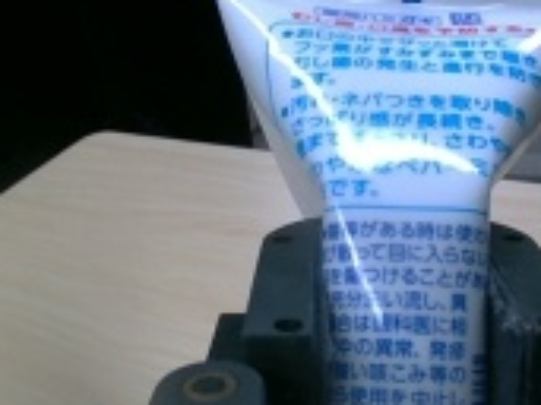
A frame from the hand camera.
Depth reading at point [99, 308]?
Answer:
0.479 meters
camera to point [147, 397] distance pls
Answer:
0.398 meters
Give the depth of point [200, 109] relative to the camera.
Answer:
1.439 meters
What's the range from the camera to point [4, 352]?
Answer:
0.464 meters
What's the z-distance of point [488, 147] from the camera?
Answer:
0.091 meters
Am I right that point [200, 178] is closer to the camera than point [422, 254], or not?
Answer:
no
